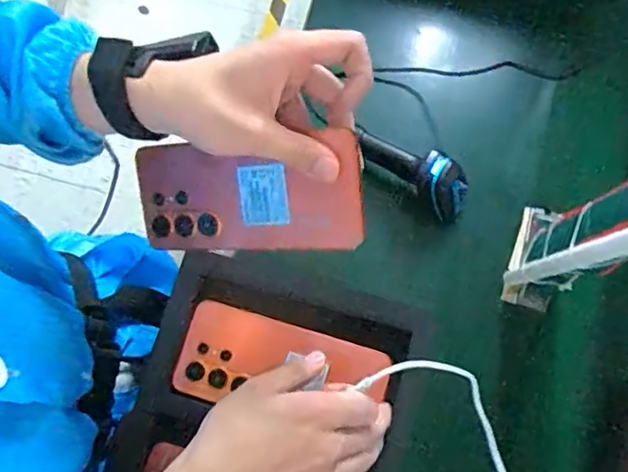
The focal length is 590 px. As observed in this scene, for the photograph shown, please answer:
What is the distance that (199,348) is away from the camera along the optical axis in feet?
1.609

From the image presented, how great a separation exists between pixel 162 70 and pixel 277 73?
0.069 m

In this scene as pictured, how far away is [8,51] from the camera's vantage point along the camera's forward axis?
1.123 ft

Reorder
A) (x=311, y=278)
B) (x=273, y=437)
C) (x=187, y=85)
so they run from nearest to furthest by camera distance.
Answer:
(x=187, y=85) < (x=273, y=437) < (x=311, y=278)

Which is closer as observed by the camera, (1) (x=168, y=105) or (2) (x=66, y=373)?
(1) (x=168, y=105)

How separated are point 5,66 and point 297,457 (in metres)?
0.299

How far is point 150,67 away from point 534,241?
1.738ft

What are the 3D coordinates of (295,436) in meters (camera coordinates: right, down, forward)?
(-0.012, 0.131, 0.384)

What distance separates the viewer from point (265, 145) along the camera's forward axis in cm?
35.4

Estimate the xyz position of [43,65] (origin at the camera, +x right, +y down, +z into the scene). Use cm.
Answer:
(-16.0, -10.1, 34.9)

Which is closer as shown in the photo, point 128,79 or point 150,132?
point 128,79

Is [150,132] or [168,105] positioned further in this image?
[150,132]

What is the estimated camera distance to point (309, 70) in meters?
0.367

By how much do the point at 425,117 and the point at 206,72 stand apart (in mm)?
517

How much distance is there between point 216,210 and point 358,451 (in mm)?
199

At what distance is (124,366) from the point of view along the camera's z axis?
540mm

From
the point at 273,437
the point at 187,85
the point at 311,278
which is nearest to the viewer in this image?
the point at 187,85

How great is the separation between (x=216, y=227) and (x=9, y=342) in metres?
0.149

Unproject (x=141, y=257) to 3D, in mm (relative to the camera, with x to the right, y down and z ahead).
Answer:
(-167, 21, 569)

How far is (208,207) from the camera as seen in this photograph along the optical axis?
16.51 inches

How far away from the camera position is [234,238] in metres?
0.415

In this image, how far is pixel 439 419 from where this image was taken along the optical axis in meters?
0.664

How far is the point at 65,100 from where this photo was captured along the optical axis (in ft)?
1.178
